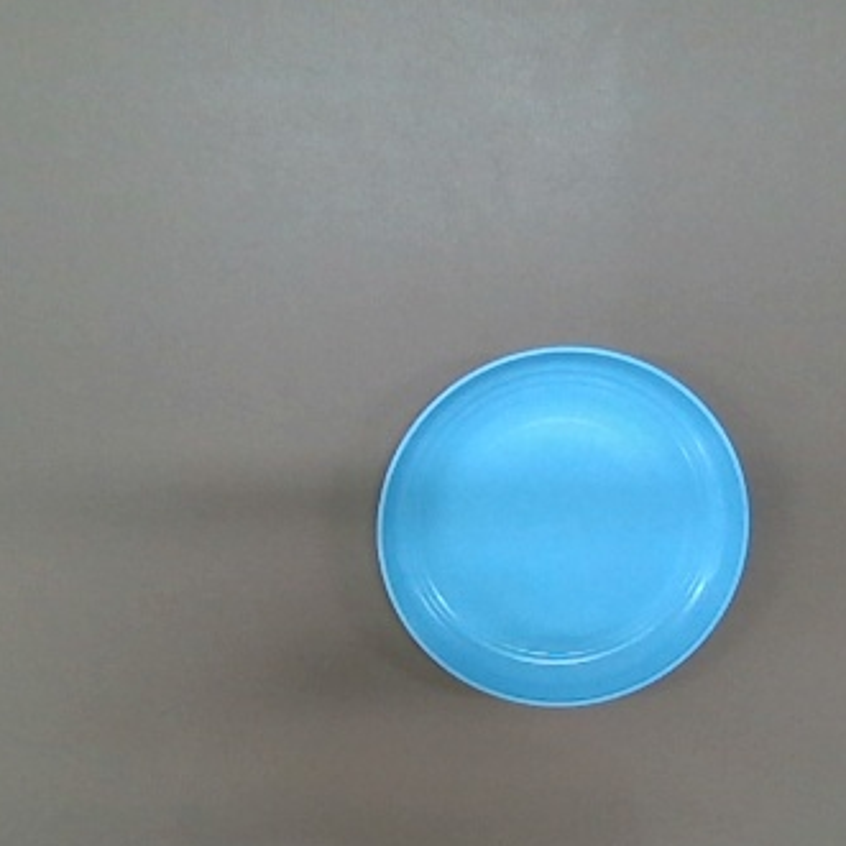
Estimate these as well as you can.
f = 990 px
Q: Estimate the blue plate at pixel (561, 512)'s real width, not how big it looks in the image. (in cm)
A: 19.7 centimetres.
